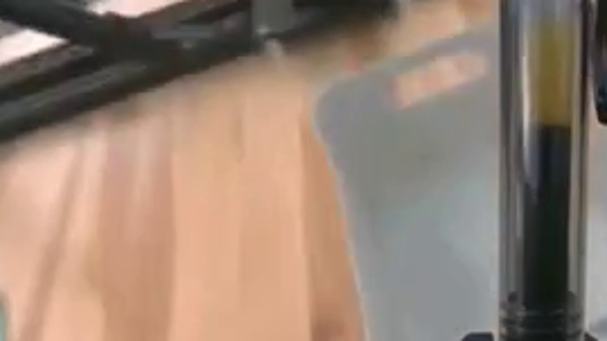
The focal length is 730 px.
What's the distance to the spot at 533,129 from the camera position in inches? No need to be exact.
3 in
Could you check which is nearer to the camera, the pen located at 538,116 or the spot at 107,258?
the pen located at 538,116
The pen located at 538,116 and the spot at 592,197: distance in inches? No need to be exact.
13 in
Determine the distance from the spot at 107,258 to the spot at 515,202. I need it in inches. No need to be exact.
18 in
